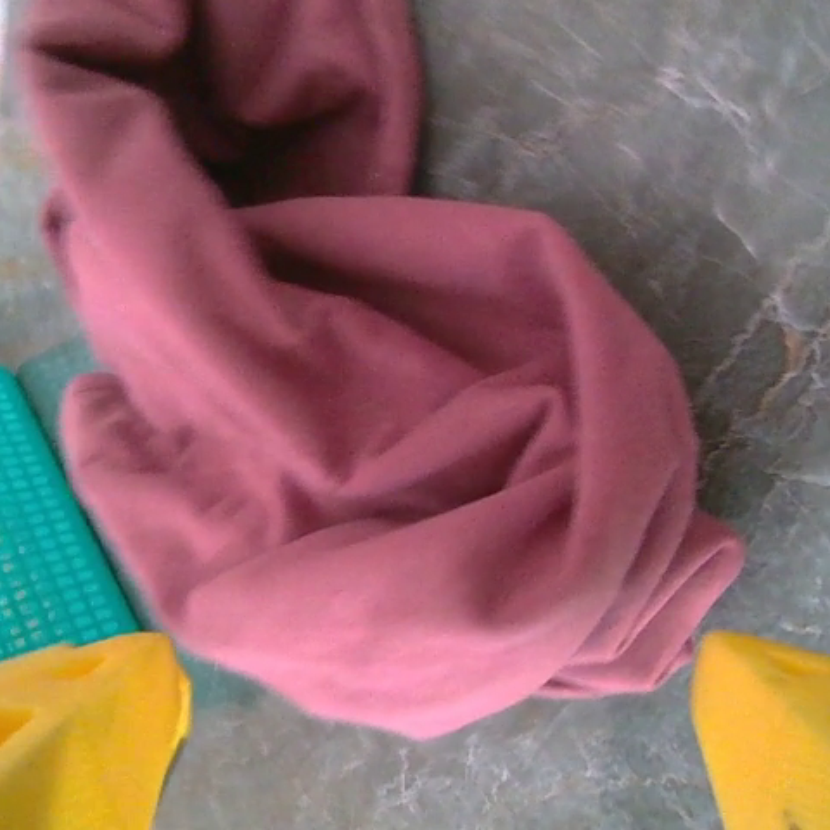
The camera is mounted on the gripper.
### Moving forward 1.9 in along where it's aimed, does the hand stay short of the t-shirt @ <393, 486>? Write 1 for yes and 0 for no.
0

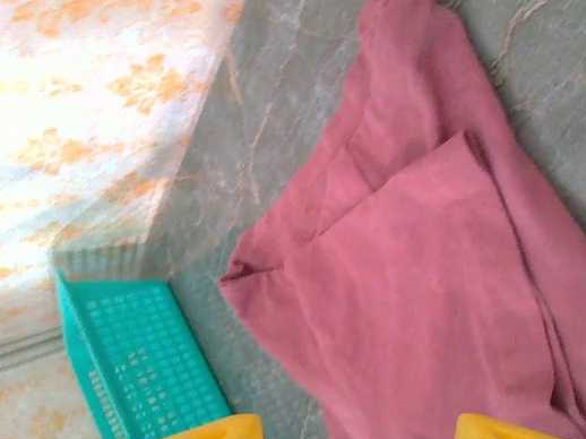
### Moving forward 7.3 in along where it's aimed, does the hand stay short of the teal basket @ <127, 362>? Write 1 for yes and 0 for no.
1

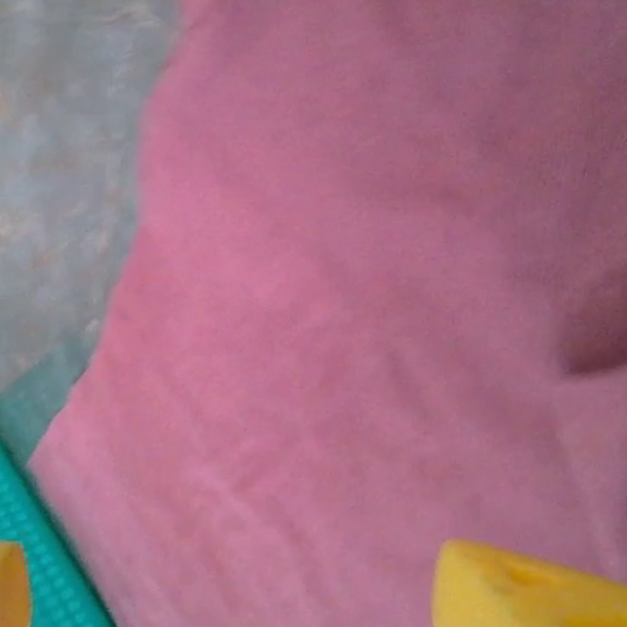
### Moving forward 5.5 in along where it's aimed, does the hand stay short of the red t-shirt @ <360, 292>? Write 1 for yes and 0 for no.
0

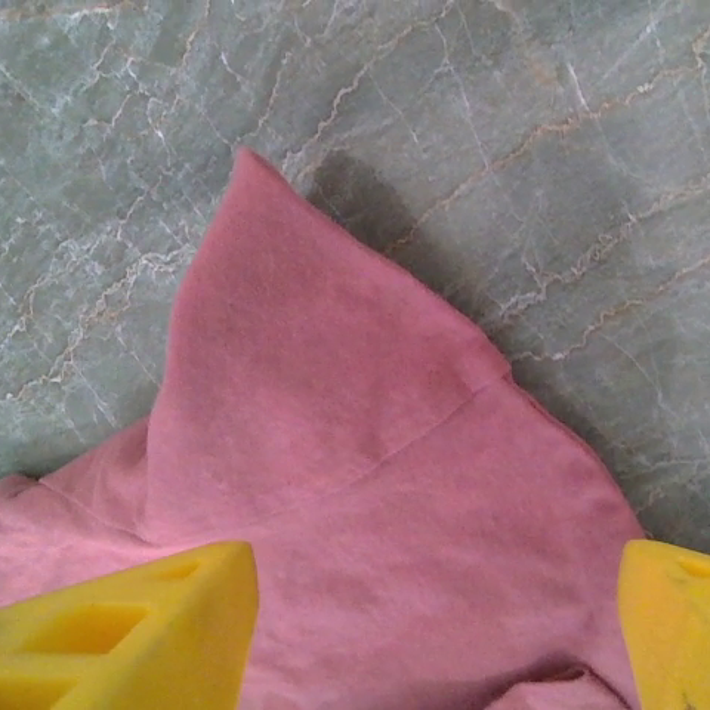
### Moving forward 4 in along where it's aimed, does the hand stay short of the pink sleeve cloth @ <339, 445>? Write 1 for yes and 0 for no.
0

